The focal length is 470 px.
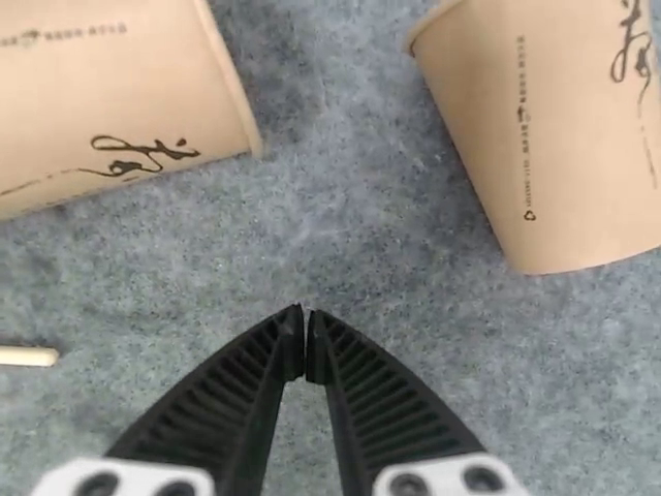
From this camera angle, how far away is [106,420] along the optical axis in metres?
0.153

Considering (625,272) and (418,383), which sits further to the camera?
(625,272)

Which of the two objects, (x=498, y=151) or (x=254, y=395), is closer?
(x=254, y=395)

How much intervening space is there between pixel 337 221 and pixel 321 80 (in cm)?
5.4

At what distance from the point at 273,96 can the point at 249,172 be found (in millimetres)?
30

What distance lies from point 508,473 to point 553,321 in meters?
0.123

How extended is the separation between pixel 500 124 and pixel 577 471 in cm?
13.6

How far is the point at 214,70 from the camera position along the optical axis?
0.106m

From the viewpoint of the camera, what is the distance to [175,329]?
0.523ft

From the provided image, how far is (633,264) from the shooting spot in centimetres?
19.1

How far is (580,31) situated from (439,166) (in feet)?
0.229

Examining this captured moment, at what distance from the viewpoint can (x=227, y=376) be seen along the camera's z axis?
0.328ft

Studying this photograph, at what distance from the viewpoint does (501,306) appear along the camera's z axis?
180mm

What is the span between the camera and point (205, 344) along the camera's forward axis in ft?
0.526

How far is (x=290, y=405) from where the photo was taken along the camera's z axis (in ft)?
0.534

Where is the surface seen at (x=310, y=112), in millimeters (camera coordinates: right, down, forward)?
(-6, -49, 174)

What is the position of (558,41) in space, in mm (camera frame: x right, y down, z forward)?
(59, -51, 120)

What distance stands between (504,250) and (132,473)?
0.434 ft

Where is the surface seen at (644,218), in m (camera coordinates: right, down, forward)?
(0.089, -0.007, 0.131)

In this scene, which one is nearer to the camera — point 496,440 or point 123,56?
point 123,56

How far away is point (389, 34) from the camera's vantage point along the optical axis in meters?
0.182

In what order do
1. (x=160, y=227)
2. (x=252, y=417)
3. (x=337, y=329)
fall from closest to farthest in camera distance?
(x=252, y=417)
(x=337, y=329)
(x=160, y=227)

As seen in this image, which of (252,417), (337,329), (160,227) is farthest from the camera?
(160,227)
